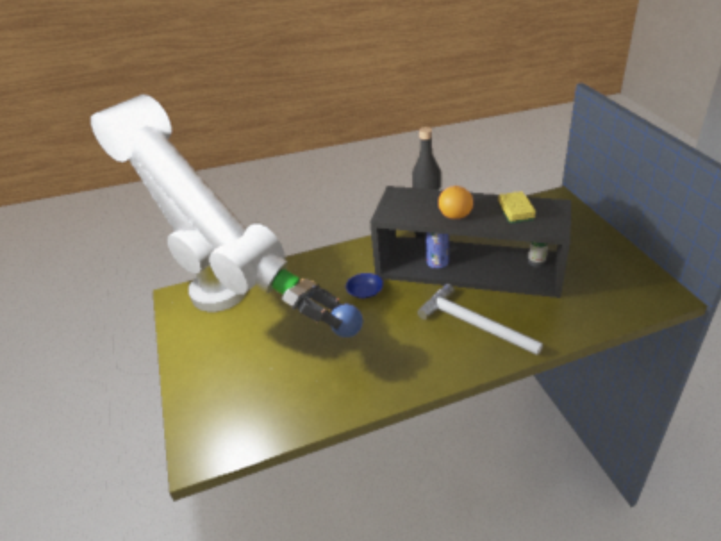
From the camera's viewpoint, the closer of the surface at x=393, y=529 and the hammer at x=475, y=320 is the hammer at x=475, y=320.
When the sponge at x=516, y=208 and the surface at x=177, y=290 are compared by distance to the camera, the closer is the sponge at x=516, y=208.
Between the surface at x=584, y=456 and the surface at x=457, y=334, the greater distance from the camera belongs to the surface at x=584, y=456.
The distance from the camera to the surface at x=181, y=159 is 1.22 m.
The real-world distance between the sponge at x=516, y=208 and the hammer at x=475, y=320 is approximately 0.27 m.
